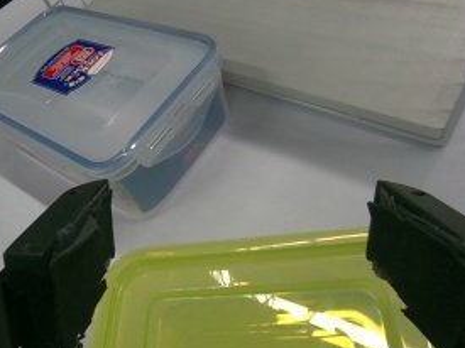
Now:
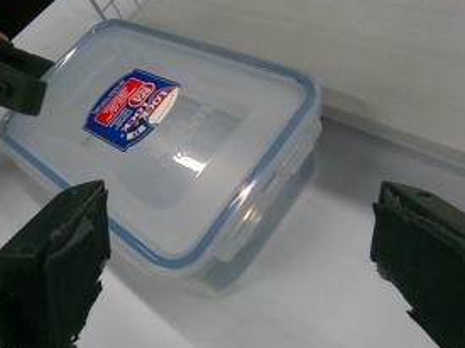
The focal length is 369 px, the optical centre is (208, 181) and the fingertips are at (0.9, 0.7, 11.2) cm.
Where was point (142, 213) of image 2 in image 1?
[78, 136]
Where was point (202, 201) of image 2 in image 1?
[125, 124]
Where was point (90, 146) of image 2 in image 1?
[37, 94]
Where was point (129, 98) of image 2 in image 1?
[72, 59]
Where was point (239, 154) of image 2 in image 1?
[155, 91]
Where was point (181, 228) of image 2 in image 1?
[108, 143]
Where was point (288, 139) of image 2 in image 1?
[194, 79]
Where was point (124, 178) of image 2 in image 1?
[64, 114]
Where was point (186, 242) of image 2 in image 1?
[112, 151]
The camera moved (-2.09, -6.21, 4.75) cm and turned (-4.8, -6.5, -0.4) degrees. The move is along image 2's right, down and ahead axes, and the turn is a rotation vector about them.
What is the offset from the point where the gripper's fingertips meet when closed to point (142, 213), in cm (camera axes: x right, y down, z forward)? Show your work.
Same point in image 1: (78, 136)
Lens distortion: small
Without the rotation = (78, 136) rotated by (4.8, 6.5, 0.4) degrees = (122, 105)
Parallax in y = 105 − 213 = -108 px
Pixels from centre = 105 − 181 = -76 px
Depth = (focal length × move down − pixels from centre × move ahead) ÷ parallax = (369 × (-6.21) − (-76) × 4.75) ÷ (-108) = (-2291.49 − (-361)) ÷ (-108) = -1930.49 ÷ (-108) = 17.9 cm
Right of the camera = (x − centre x) × depth ÷ focal length = (142 − 208) × 17.9 ÷ 369 = -3.2 cm
Down from the camera = (y − centre y) × depth ÷ focal length = (213 − 181) × 17.9 ÷ 369 = 1.6 cm
Offset = (right, down, depth) − fingertips = (-3.2, 1.6, 17.9) − (0.9, 0.7, 11.2) = (-4.1, 0.9, 6.7) cm
Between the fingers? no
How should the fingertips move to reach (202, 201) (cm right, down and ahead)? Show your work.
Same point in image 1: (125, 124)
Lens distortion: small
Without the rotation = (125, 124) rotated by (4.8, 6.5, 0.4) degrees = (168, 93)
Parallax in y = 93 − 201 = -108 px
Pixels from centre = 93 − 181 = -88 px
Depth = (focal length × move down − pixels from centre × move ahead) ÷ parallax = (369 × (-6.21) − (-88) × 4.75) ÷ (-108) = (-2291.49 − (-418)) ÷ (-108) = -1873.49 ÷ (-108) = 17.3 cm
Right of the camera = (x − centre x) × depth ÷ focal length = (202 − 208) × 17.3 ÷ 369 = -0.3 cm
Down from the camera = (y − centre y) × depth ÷ focal length = (201 − 181) × 17.3 ÷ 369 = 0.9 cm
Offset = (right, down, depth) − fingertips = (-0.3, 0.9, 17.3) − (0.9, 0.7, 11.2) = (-1.2, 0.2, 6.1) cm
Between the fingers? no
